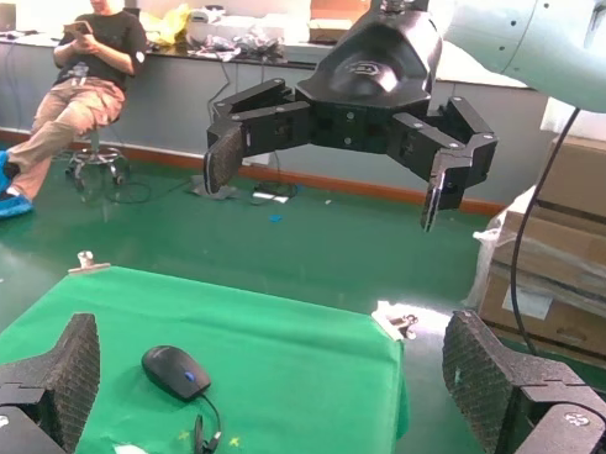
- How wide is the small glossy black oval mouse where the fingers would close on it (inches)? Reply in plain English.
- Width-wise, the small glossy black oval mouse comes in at 2 in.
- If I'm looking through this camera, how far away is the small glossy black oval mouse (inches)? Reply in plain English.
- The distance from the camera to the small glossy black oval mouse comes out to 28 in.
